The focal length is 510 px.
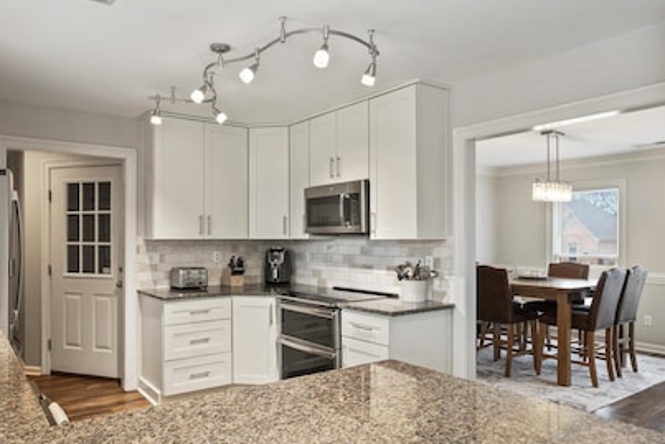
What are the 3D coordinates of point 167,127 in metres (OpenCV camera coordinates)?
(-1.33, -0.75, 4.02)

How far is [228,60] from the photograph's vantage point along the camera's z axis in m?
2.79

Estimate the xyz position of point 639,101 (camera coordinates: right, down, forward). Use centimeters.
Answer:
(146, -58, 263)

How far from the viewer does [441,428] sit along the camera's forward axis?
46.6 inches

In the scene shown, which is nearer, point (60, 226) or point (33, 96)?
point (33, 96)

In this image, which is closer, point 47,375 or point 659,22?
point 659,22

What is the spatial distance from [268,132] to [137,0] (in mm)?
2386

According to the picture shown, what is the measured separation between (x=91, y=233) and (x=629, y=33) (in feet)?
14.3

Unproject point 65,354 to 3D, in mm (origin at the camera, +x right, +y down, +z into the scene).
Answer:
(-2571, 1268, 4663)

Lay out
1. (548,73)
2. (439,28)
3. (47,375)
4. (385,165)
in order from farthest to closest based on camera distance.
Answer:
1. (47,375)
2. (385,165)
3. (548,73)
4. (439,28)

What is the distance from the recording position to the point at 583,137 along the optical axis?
18.7ft

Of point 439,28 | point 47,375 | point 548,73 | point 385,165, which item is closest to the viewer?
point 439,28

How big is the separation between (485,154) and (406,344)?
4.31 m

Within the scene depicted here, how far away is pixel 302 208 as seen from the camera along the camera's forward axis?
4300 millimetres

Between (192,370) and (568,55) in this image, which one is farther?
(192,370)

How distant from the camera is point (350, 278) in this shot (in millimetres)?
4280

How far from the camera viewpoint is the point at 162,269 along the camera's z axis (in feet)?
14.1

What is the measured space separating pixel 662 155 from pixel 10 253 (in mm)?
6791

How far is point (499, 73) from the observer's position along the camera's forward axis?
3.22 meters

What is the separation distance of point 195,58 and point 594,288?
13.5 feet

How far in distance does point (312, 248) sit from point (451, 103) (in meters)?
1.89

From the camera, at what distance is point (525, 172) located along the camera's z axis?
25.9ft

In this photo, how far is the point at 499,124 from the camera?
3.22 meters
